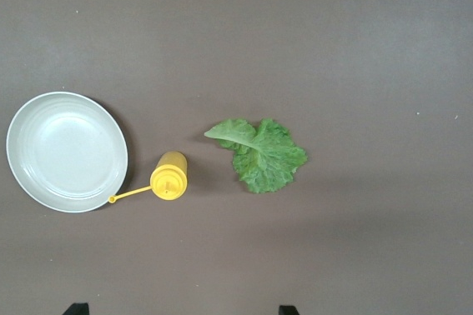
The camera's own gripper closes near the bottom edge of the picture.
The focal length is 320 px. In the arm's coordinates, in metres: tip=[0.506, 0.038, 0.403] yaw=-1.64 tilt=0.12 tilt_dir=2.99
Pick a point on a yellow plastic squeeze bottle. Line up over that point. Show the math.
Yellow plastic squeeze bottle: pixel (169, 175)
Going straight down, the gripper lands at: (201, 174)
Offset right in the image ~ -0.037 m
Offset up in the image ~ 0.026 m
Image right, in the arm's axes = (cos(yaw), sin(yaw)) = (cos(-1.64), sin(-1.64)) = (-0.069, -0.998)
Image up, in the arm's axes = (-sin(yaw), cos(yaw)) = (0.998, -0.069)
Move = offset right * image right + offset up * image up = -0.037 * (-0.069, -0.998) + 0.026 * (0.998, -0.069) = (0.029, 0.035) m
New position = tip + move = (0.506, 0.038) + (0.029, 0.035) = (0.535, 0.073) m
Distance to move = sqrt(0.029**2 + 0.035**2) = 0.045 m
Already lined up (within 0.02 m)? 0.045 >= 0.02, so no
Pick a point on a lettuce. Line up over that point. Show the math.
Lettuce: pixel (266, 161)
Going straight down, the gripper lands at: (201, 174)
Offset right in the image ~ 0.108 m
Offset up in the image ~ 0.024 m
Image right, in the arm's axes = (cos(yaw), sin(yaw)) = (cos(-1.64), sin(-1.64)) = (-0.069, -0.998)
Image up, in the arm's axes = (-sin(yaw), cos(yaw)) = (0.998, -0.069)
Move = offset right * image right + offset up * image up = 0.108 * (-0.069, -0.998) + 0.024 * (0.998, -0.069) = (0.017, -0.109) m
New position = tip + move = (0.506, 0.038) + (0.017, -0.109) = (0.523, -0.071) m
Distance to move = sqrt(0.017**2 + (-0.109)**2) = 0.110 m
Already lined up (within 0.02 m)? 0.110 >= 0.02, so no
